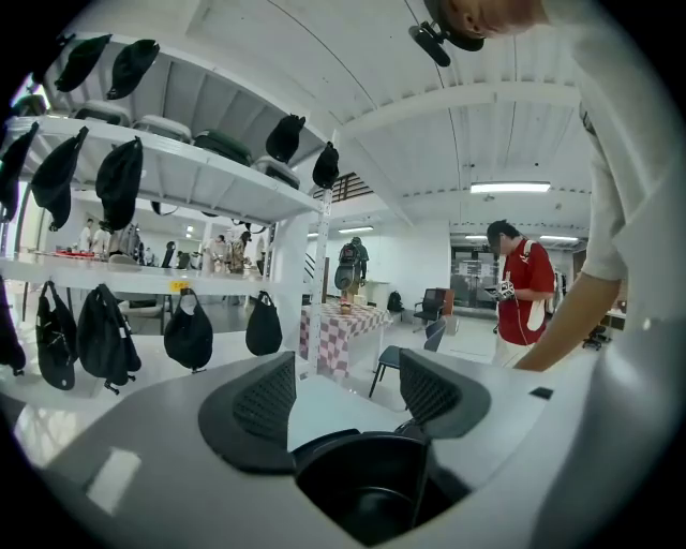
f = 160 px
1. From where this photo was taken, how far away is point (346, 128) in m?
About 1.55 m
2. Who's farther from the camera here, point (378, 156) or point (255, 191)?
Point (378, 156)
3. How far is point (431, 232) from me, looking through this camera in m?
About 3.89 m
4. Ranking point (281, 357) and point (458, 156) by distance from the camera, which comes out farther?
Point (458, 156)
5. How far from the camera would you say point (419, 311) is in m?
About 3.74 m
